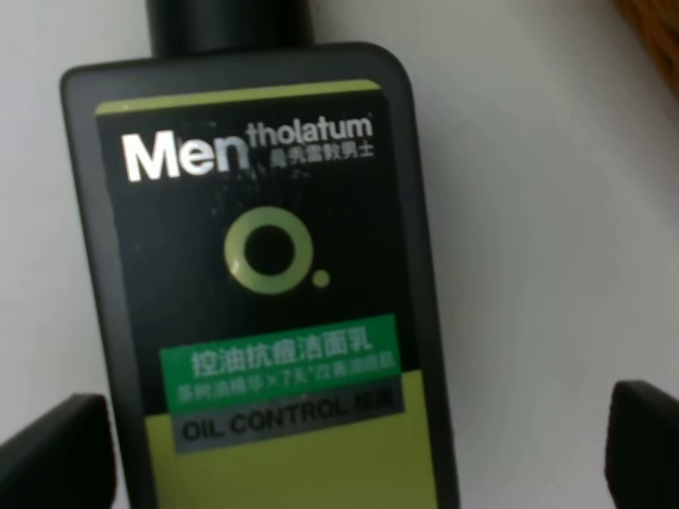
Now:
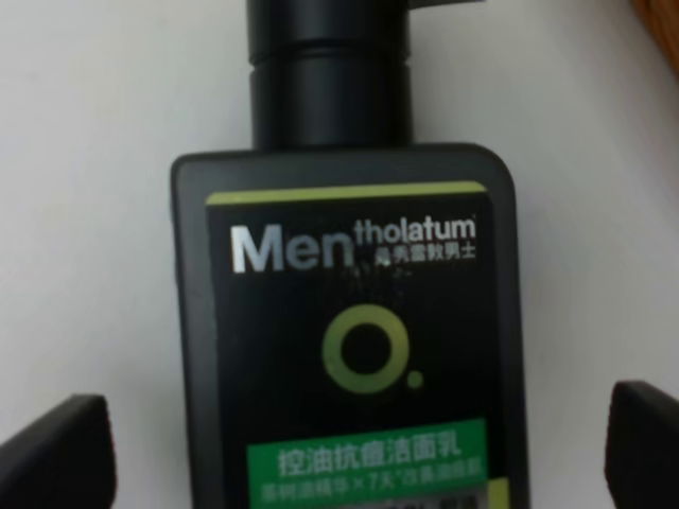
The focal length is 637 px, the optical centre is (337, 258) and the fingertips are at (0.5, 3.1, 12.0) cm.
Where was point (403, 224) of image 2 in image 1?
[297, 125]
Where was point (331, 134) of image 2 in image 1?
[223, 38]
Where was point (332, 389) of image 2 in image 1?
[238, 291]
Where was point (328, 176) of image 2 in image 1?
[219, 78]
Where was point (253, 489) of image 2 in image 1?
[168, 390]
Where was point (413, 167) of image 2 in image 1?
[304, 67]
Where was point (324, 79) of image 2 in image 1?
out of view
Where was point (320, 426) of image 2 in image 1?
[231, 328]
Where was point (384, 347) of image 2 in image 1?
[287, 248]
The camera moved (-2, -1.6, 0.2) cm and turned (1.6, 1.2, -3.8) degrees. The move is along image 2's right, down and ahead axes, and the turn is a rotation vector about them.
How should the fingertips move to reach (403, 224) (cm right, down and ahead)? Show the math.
Match in image 1: (297, 125)
Lens distortion: small
Corrected for the turn = (297, 125) rotated by (-1.6, -1.2, 3.8) degrees = (292, 140)
Disparity in x = 292 - 403 = -111 px
Pixels from centre = 292 - 337 = -45 px
Depth = (focal length × move right - pixels from centre × move ahead) / disparity = (637 × (-2) - (-45) × 0.2) / (-111) = (-1274 - (-9)) / (-111) = -1265 / (-111) = 11.4 cm
Right of the camera = (x - centre x) × depth / focal length = (403 - 337) × 11.4 / 637 = 1.2 cm
Down from the camera = (y - centre y) × depth / focal length = (224 - 258) × 11.4 / 637 = -0.6 cm
Offset = (right, down, depth) - fingertips = (1.2, -0.6, 11.4) - (0.5, 3.1, 12.0) = (0.7, -3.7, -0.6) cm
Is that point where the fingertips would close? no
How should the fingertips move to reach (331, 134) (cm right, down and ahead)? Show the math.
Match in image 1: (223, 38)
Lens distortion: small
Corrected for the turn = (223, 38) rotated by (-1.6, -1.2, 3.8) degrees = (225, 49)
Disparity in x = 225 - 331 = -106 px
Pixels from centre = 225 - 337 = -112 px
Depth = (focal length × move right - pixels from centre × move ahead) / disparity = (637 × (-2) - (-112) × 0.2) / (-106) = (-1274 - (-22.4)) / (-106) = -1251.6 / (-106) = 11.8 cm
Right of the camera = (x - centre x) × depth / focal length = (331 - 337) × 11.8 / 637 = -0.1 cm
Down from the camera = (y - centre y) × depth / focal length = (134 - 258) × 11.8 / 637 = -2.3 cm
Offset = (right, down, depth) - fingertips = (-0.1, -2.3, 11.8) - (0.5, 3.1, 12.0) = (-0.6, -5.4, -0.2) cm
Is that point where the fingertips would close? no
